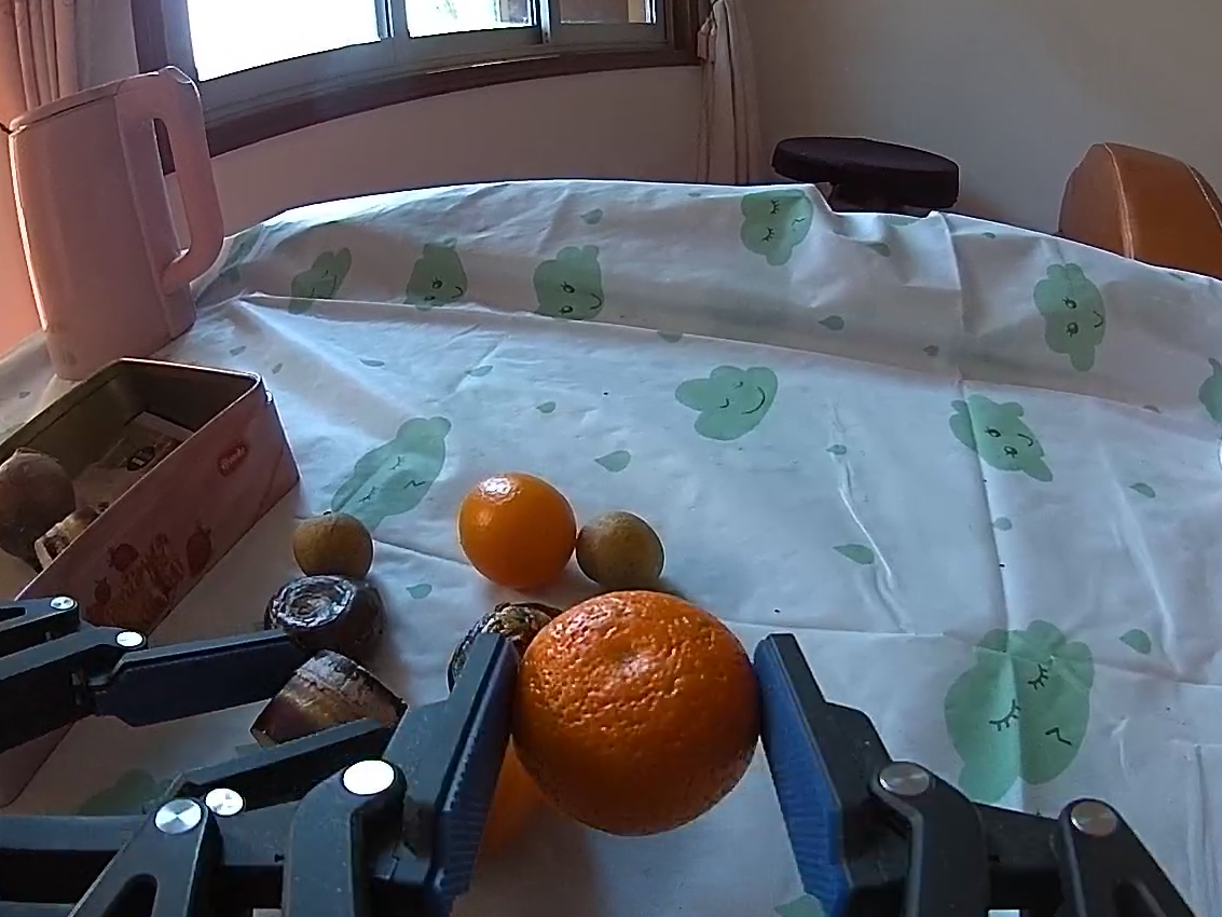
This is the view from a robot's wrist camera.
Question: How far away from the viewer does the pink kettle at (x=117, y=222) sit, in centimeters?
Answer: 34.1 cm

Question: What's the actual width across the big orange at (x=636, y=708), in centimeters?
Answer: 4.2 cm

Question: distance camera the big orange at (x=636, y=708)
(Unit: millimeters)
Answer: 101 mm

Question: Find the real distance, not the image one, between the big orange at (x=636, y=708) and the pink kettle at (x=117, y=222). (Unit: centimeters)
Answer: 49.0 cm

